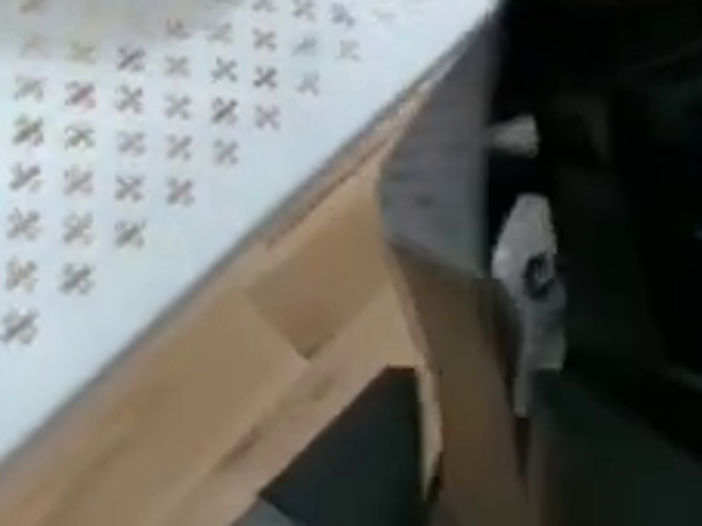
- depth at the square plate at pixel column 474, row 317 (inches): 4.1
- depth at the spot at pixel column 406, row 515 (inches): 2.9
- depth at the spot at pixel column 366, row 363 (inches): 15.9
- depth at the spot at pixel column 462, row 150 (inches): 4.3
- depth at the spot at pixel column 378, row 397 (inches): 3.8
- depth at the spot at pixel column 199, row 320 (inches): 15.1
